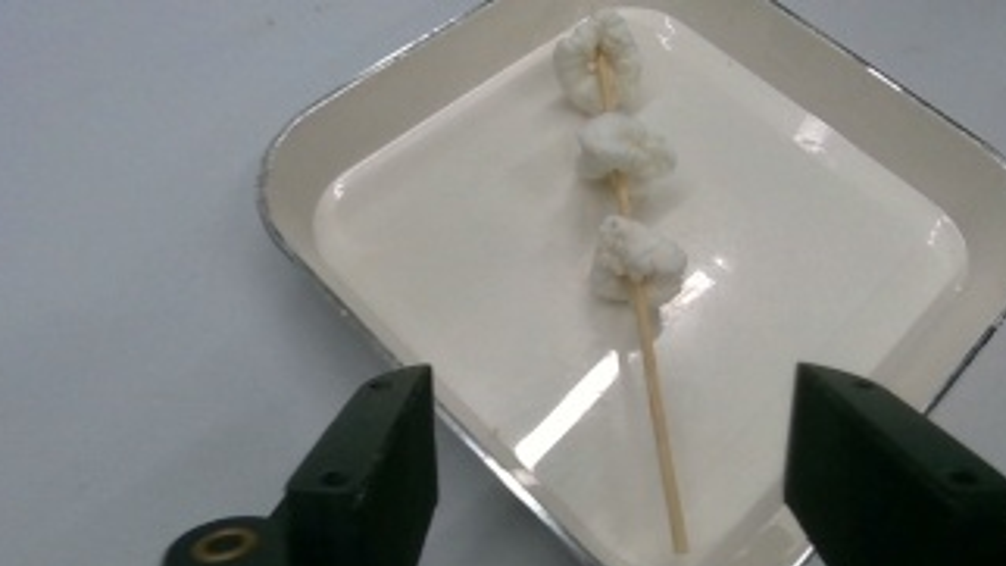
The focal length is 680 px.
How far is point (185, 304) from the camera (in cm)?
16.1
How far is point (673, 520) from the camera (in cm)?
14.5
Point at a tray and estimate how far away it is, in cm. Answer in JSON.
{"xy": [851, 217], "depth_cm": 18.2}
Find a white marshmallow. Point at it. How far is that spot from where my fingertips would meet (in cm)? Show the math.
Where the fingertips would meet: at (598, 420), depth ≈ 11.4 cm
White marshmallow: at (601, 32), depth ≈ 19.6 cm
Forward = object depth - fingertip depth = 19.6 - 11.4 = 8.2 cm
Right of the fingertips ≈ 0.8 cm
Down from the fingertips ≈ -10.7 cm
Total distance = sqrt(forward^2 + right^2 + down^2) = sqrt(8.2^2 + 0.8^2 + (-10.7)^2) = 13.5 cm
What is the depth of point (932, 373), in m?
0.153
